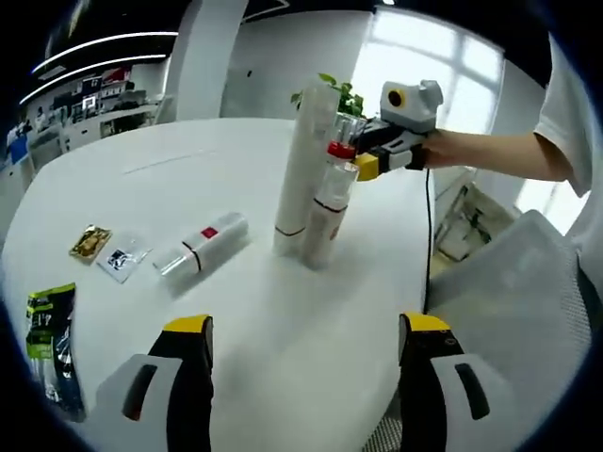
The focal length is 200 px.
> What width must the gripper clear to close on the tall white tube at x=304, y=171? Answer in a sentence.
The tall white tube at x=304, y=171 measures 34 millimeters across.
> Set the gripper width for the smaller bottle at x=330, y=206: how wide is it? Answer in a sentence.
In reality, the smaller bottle at x=330, y=206 is 32 millimeters wide.
